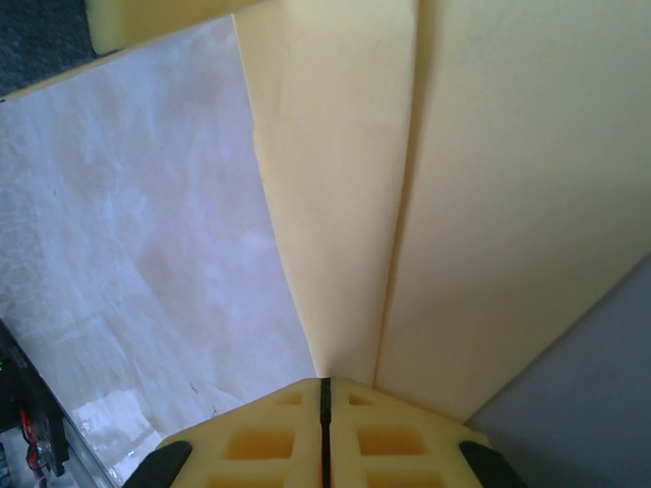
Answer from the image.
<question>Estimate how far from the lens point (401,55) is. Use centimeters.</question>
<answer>6.4</answer>
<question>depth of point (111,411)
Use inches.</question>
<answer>8.8</answer>
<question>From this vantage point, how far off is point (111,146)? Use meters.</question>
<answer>0.150</answer>
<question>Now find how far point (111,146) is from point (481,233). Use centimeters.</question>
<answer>14.2</answer>
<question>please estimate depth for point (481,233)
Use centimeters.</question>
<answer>6.4</answer>
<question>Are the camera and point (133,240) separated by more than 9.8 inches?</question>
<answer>no</answer>
